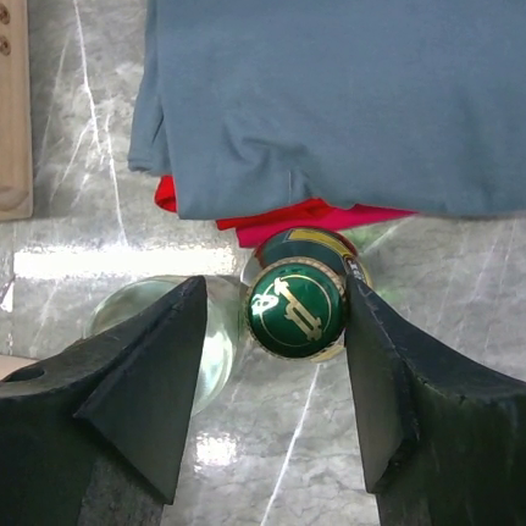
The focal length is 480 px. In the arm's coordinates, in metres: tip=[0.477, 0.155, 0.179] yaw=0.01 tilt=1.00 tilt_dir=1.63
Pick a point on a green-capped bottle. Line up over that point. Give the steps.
Green-capped bottle: pixel (295, 272)
Where the gripper would land: (272, 289)
Error right in the picture: about 0.009 m
Error up in the picture: about 0.004 m
Picture right, in the arm's axes = (cos(yaw), sin(yaw)) = (cos(0.01), sin(0.01)) = (1.000, 0.010)
Picture up, in the arm's axes = (-sin(yaw), cos(yaw)) = (-0.010, 1.000)
Move = error right * picture right + error up * picture up = 0.009 * (1.000, 0.010) + 0.004 * (-0.010, 1.000) = (0.009, 0.004) m
Target = tip + move = (0.477, 0.155) + (0.009, 0.004) = (0.486, 0.159) m
Distance to move = sqrt(0.009^2 + 0.004^2) = 0.010 m
Lined up to begin with (within 0.02 m)? 0.010 < 0.02, so yes
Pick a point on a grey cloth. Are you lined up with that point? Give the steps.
Grey cloth: pixel (428, 77)
Where the gripper would land: (272, 289)
Error right in the picture: about 0.073 m
Error up in the picture: about 0.117 m
Picture right, in the arm's axes = (cos(yaw), sin(yaw)) = (cos(0.01), sin(0.01)) = (1.000, 0.010)
Picture up, in the arm's axes = (-sin(yaw), cos(yaw)) = (-0.010, 1.000)
Move = error right * picture right + error up * picture up = 0.073 * (1.000, 0.010) + 0.117 * (-0.010, 1.000) = (0.072, 0.118) m
Target = tip + move = (0.477, 0.155) + (0.072, 0.118) = (0.549, 0.273) m
Distance to move = sqrt(0.072^2 + 0.118^2) = 0.138 m
Lined up (within 0.02 m)? 0.138 >= 0.02, so no
